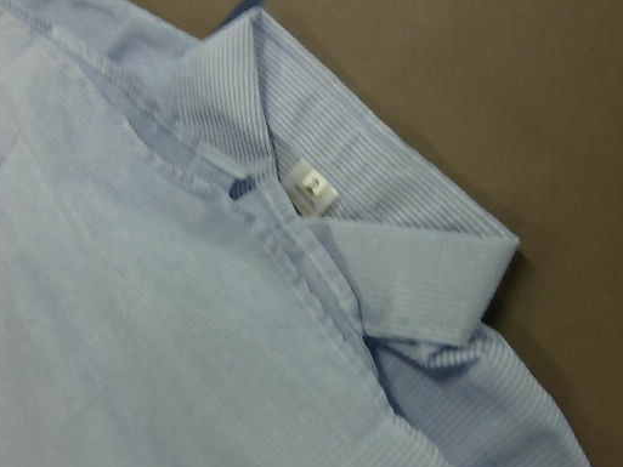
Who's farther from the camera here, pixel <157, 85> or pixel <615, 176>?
pixel <157, 85>
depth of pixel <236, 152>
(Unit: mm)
about 264 mm
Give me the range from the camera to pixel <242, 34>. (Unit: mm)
about 269 mm
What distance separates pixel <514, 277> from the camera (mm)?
about 221 mm
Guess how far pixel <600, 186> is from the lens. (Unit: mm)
about 212 mm
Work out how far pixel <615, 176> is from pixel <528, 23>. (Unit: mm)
about 71 mm
